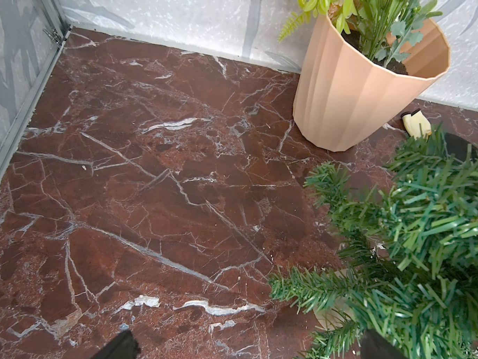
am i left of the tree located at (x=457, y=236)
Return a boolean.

true

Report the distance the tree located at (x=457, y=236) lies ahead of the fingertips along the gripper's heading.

0.049 m

